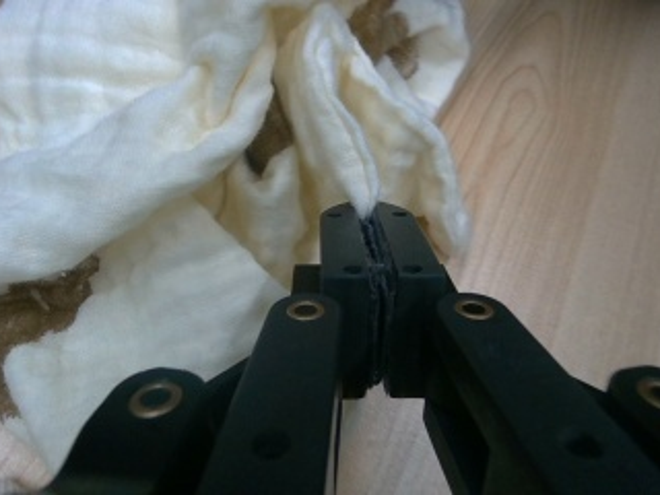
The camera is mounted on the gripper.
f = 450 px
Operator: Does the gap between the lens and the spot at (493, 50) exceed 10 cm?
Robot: yes
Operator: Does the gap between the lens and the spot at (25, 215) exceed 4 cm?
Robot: yes
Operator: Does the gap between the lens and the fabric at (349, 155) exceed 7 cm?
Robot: yes
